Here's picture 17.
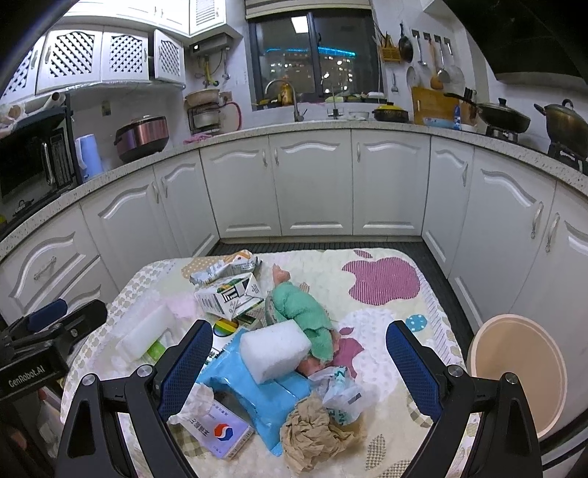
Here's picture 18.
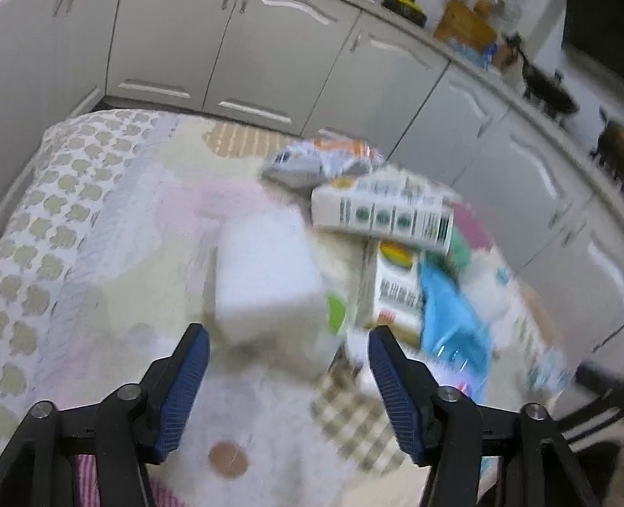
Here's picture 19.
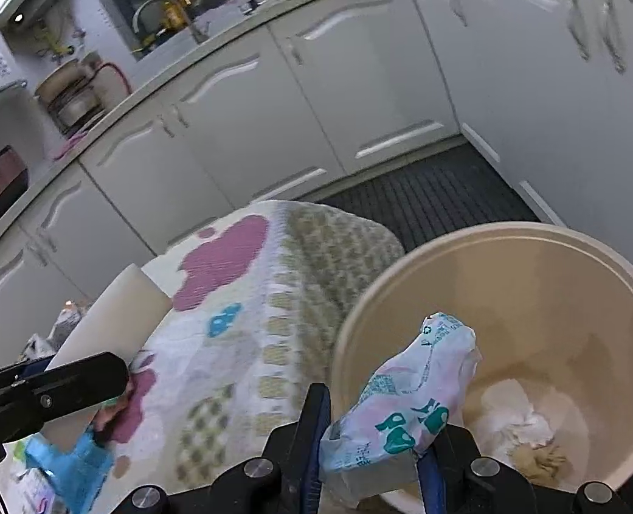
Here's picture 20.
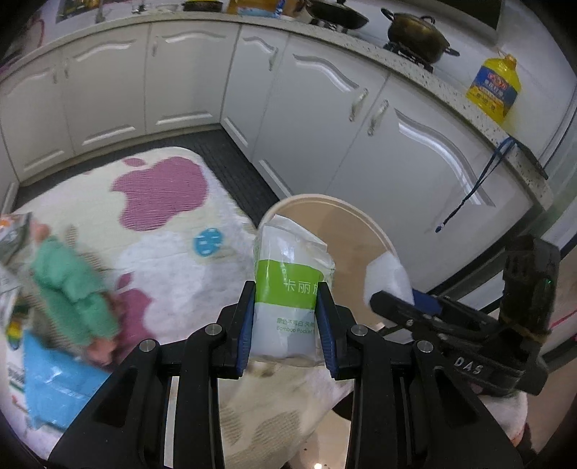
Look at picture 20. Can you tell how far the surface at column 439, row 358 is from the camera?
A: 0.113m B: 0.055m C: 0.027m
B
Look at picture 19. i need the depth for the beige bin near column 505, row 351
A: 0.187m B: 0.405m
B
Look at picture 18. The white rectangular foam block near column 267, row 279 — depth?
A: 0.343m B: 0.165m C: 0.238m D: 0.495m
B
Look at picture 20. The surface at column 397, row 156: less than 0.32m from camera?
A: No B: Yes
A
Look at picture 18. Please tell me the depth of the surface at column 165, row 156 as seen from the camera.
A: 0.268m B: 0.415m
A
